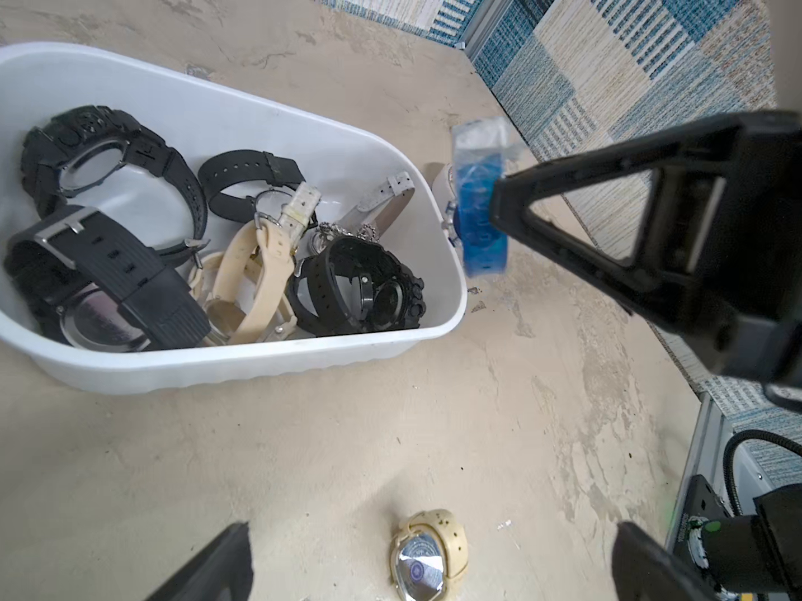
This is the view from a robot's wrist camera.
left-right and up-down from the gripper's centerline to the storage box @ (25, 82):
left: 7.1 inches / up: 4.1 inches
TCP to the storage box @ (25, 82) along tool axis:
5.2 inches
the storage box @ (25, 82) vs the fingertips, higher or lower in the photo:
higher
